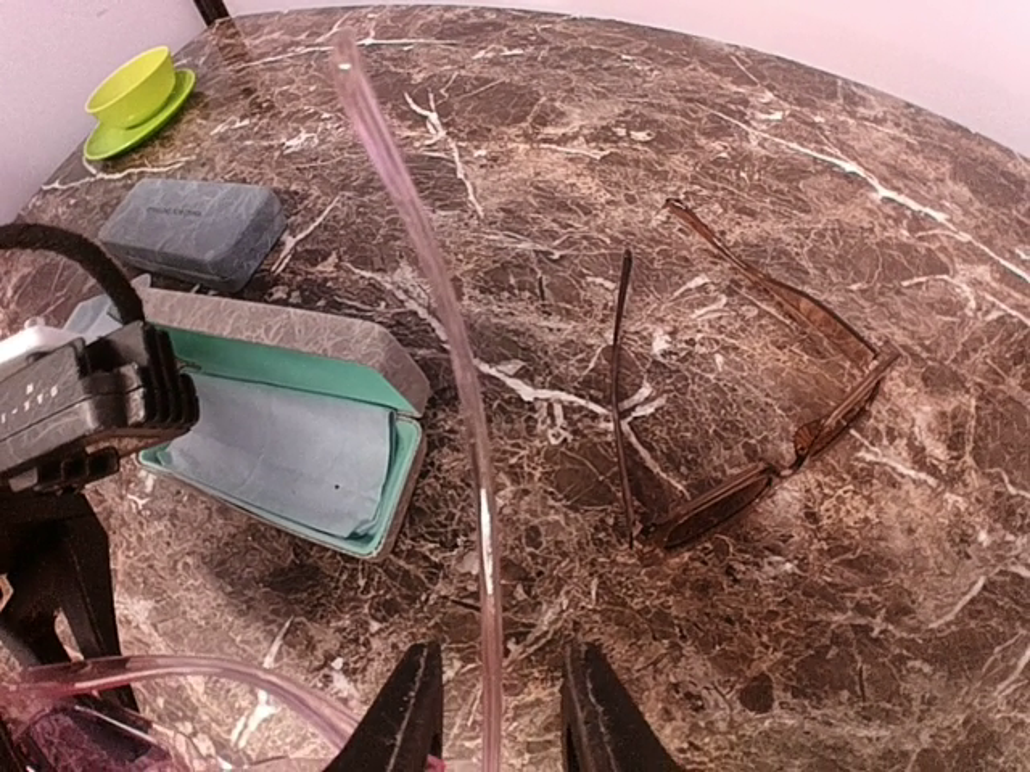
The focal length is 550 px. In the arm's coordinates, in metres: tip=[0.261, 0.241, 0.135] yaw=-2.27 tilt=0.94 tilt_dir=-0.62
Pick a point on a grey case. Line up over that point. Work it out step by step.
Grey case: pixel (210, 234)
Going straight down, the gripper lands at: (540, 662)
Offset right in the picture ≈ -0.194 m
Offset up in the picture ≈ 0.232 m
Picture right, in the arm's axes = (cos(yaw), sin(yaw)) = (cos(-2.27), sin(-2.27)) = (-0.644, -0.765)
Picture up, in the arm's axes = (-sin(yaw), cos(yaw)) = (0.765, -0.644)
Move = offset right * picture right + offset up * picture up = -0.194 * (-0.644, -0.765) + 0.232 * (0.765, -0.644) = (0.302, -0.001) m
Goal = tip + move = (0.261, 0.241) + (0.302, -0.001) = (0.563, 0.240) m
Length of the move = sqrt(0.302^2 + (-0.001)^2) = 0.302 m
Already lined up (within 0.02 m)? 0.302 >= 0.02, so no
